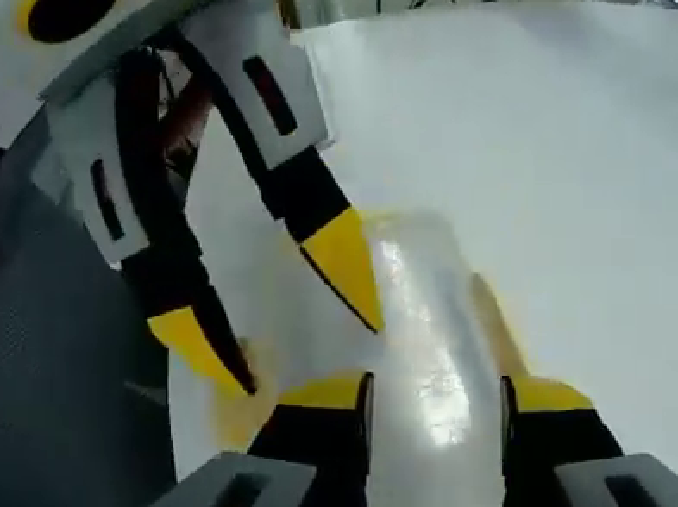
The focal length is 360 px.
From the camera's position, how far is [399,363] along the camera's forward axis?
22.2cm

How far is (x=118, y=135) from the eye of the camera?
0.336 ft

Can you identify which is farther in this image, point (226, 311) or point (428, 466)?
point (226, 311)

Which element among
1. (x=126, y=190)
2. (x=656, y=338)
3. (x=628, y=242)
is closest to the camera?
(x=126, y=190)

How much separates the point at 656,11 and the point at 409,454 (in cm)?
98.0

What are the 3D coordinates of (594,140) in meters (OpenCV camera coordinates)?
(0.245, -0.109, 0.280)

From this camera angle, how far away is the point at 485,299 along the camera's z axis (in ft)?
0.751

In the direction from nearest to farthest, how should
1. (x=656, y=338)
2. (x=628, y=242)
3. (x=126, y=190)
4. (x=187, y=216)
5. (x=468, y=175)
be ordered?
(x=126, y=190) < (x=656, y=338) < (x=628, y=242) < (x=468, y=175) < (x=187, y=216)

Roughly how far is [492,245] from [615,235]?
10.4 centimetres

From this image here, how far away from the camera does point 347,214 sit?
112mm

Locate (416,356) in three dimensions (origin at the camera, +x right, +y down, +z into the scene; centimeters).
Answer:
(4.7, 6.5, 22.1)

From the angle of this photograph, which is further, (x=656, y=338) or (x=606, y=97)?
(x=606, y=97)

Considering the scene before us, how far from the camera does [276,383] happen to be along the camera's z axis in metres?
0.233

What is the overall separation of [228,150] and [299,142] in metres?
0.311

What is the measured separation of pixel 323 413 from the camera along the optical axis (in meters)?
0.087

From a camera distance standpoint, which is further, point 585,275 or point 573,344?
point 585,275

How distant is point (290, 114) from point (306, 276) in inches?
7.00

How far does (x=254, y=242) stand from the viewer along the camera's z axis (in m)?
0.303

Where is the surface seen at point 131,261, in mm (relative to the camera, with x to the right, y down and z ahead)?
(-75, 5, 117)

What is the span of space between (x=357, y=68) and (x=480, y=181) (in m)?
0.251

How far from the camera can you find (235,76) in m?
0.098

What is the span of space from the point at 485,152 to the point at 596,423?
0.277m

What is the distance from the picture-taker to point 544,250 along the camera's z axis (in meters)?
0.235
